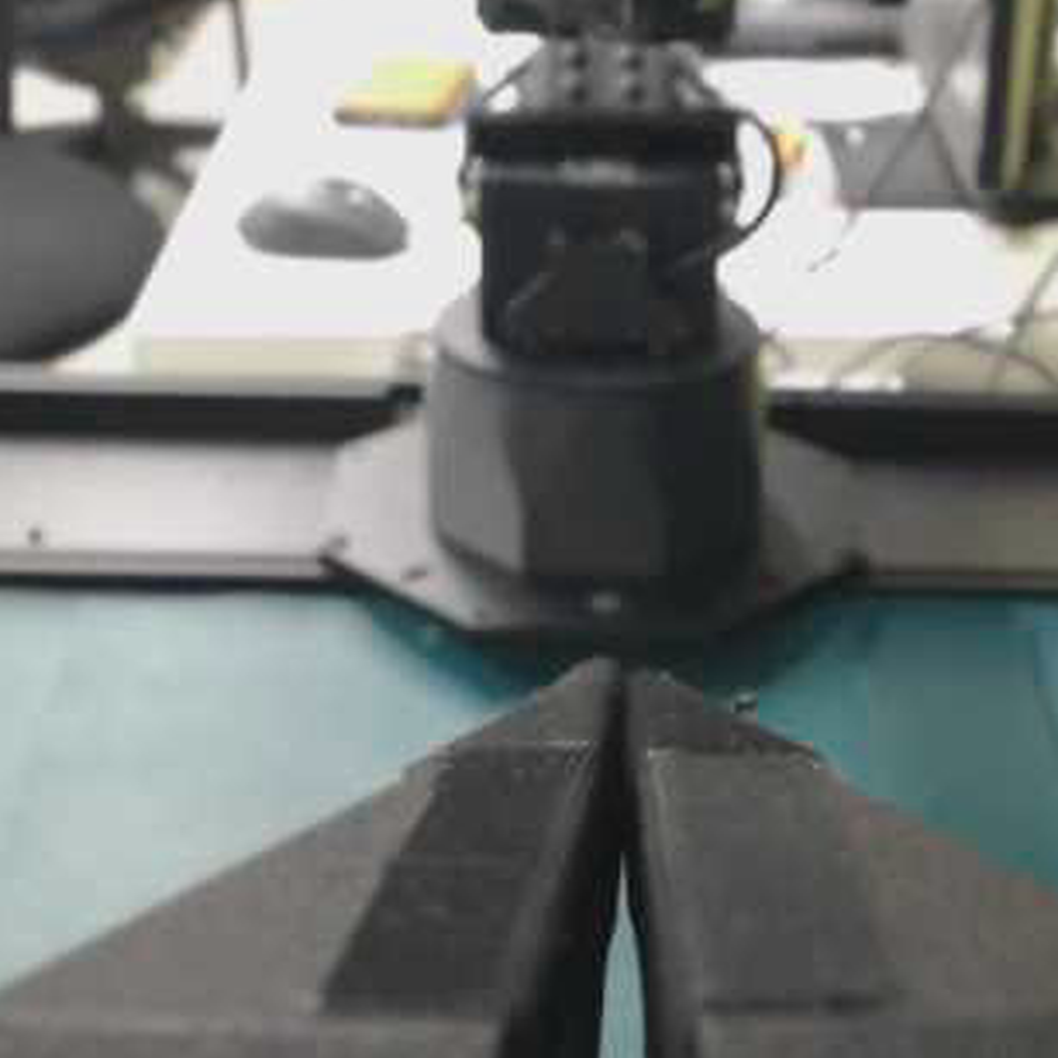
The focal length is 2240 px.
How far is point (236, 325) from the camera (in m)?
1.149
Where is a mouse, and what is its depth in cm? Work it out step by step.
Location: (322, 218)
Edges: (242, 217), (404, 217)
Span in the image = 404 − 242 = 162 px
Real span ≈ 9.1 cm
Depth = focal length × real span ÷ span in the image = 2240 × 9.1 ÷ 162 = 125.8 cm
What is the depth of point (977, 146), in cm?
133.4
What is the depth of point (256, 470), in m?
0.887
